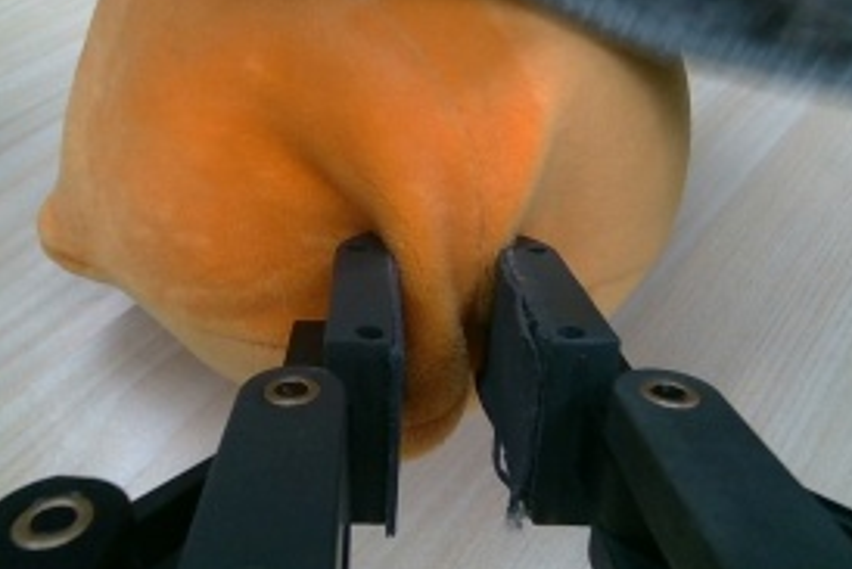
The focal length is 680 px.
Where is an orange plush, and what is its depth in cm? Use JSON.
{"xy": [324, 94], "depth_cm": 8.7}
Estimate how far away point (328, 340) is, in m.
0.075
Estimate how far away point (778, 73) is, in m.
0.101
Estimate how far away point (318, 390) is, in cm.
6.9
